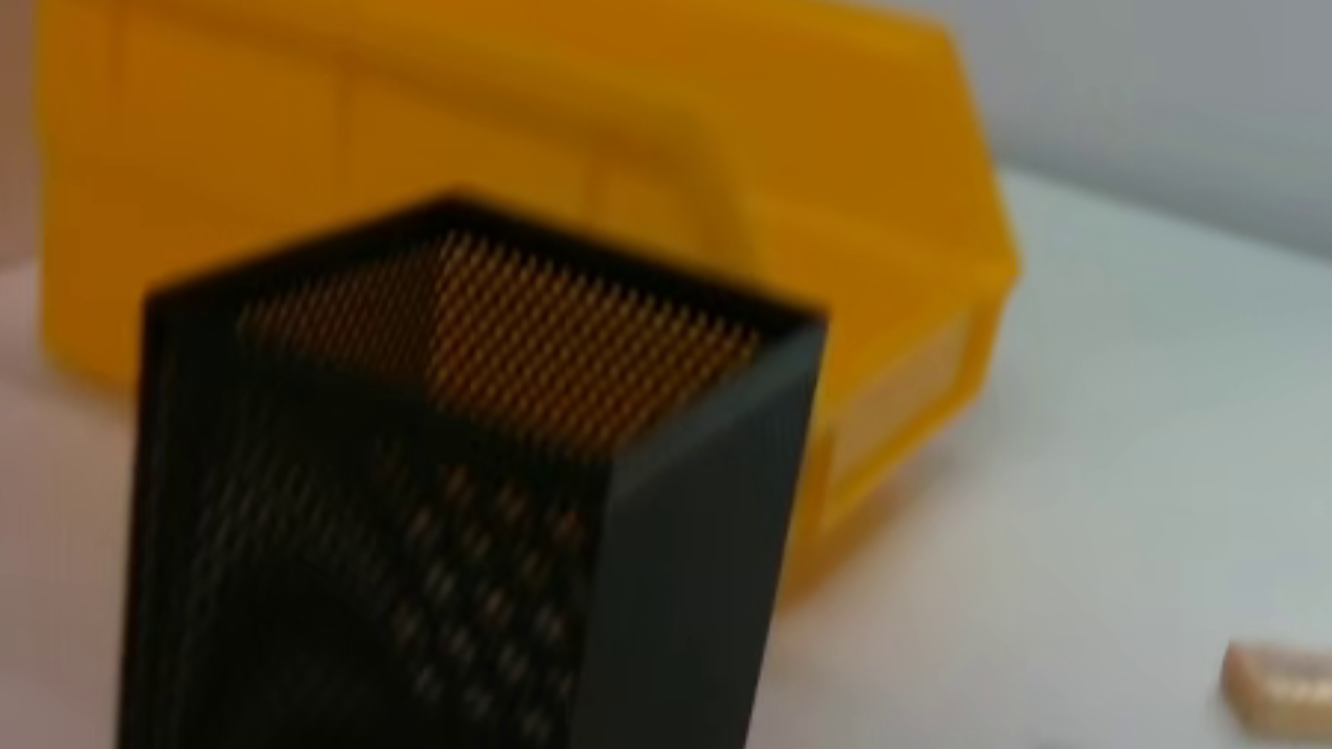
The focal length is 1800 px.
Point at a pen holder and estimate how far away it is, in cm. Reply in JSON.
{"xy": [445, 614], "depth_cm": 23.9}
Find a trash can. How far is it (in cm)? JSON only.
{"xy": [528, 140], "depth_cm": 38.0}
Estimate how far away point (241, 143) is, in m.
0.409
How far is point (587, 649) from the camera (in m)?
0.236
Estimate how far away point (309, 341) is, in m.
0.279
